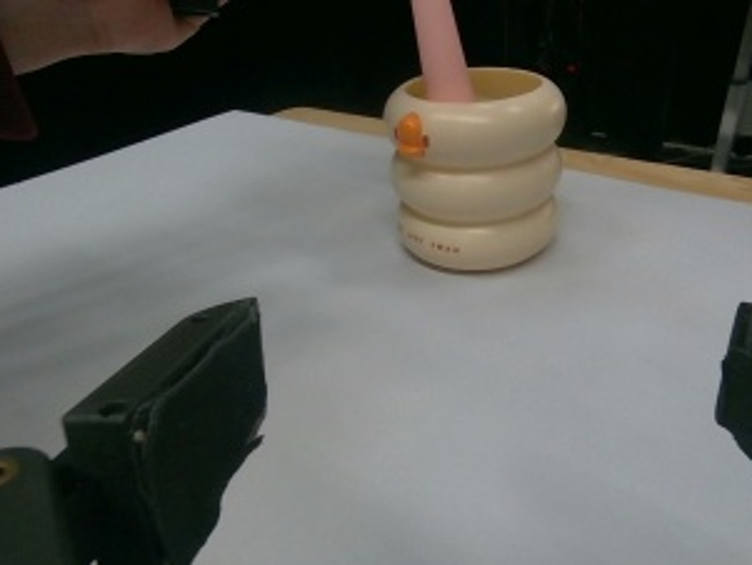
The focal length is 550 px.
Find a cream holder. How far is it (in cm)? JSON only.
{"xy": [475, 171], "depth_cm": 29.1}
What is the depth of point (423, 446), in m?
0.223
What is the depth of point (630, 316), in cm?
28.3
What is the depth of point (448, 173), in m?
0.292
